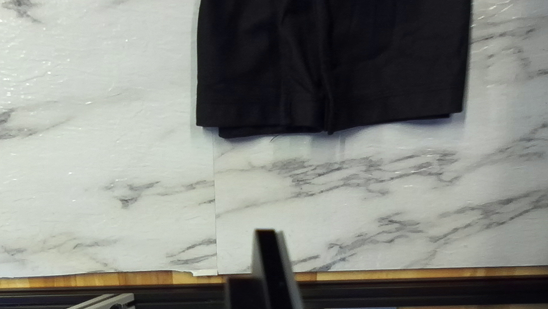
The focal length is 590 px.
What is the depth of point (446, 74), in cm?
46.2
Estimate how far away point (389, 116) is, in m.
0.478
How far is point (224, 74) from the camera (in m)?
0.468
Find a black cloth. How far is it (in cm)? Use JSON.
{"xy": [332, 36], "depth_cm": 46.1}
